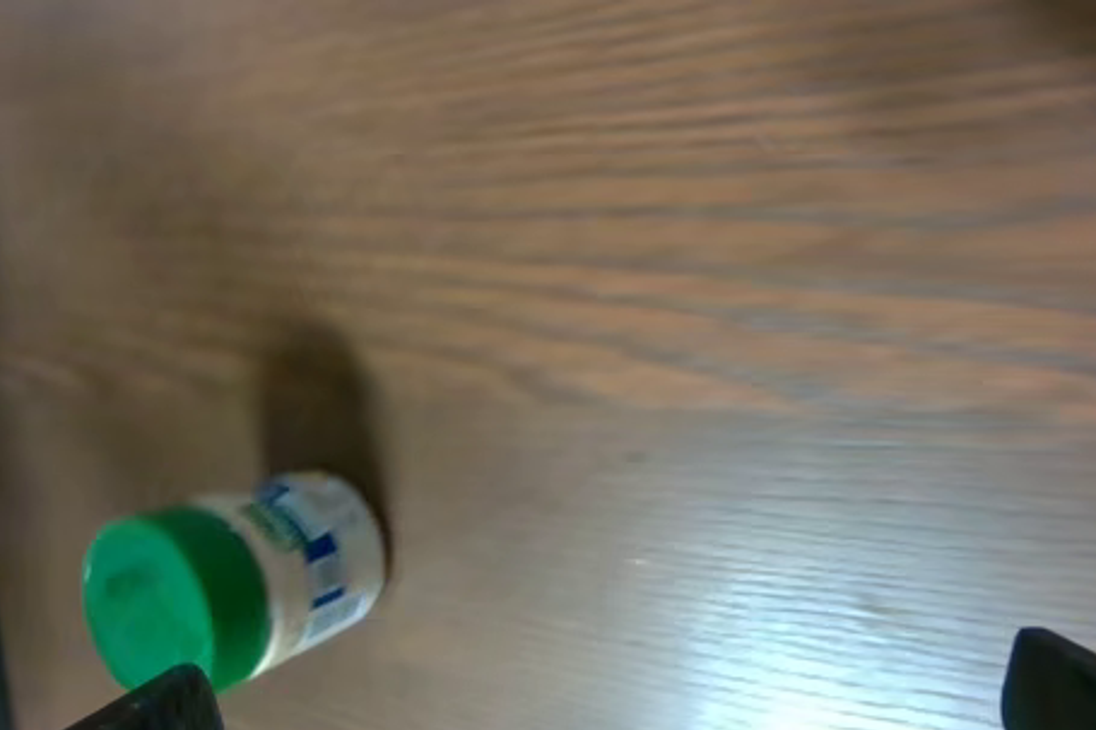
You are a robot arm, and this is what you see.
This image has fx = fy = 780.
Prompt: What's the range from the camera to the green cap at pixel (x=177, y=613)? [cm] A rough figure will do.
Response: 24cm

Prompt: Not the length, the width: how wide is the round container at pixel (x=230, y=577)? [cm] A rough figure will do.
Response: 6cm

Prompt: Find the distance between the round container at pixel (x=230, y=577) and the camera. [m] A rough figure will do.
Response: 0.25m

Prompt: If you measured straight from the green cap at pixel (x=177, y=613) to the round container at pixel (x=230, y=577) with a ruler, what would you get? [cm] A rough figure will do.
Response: 2cm

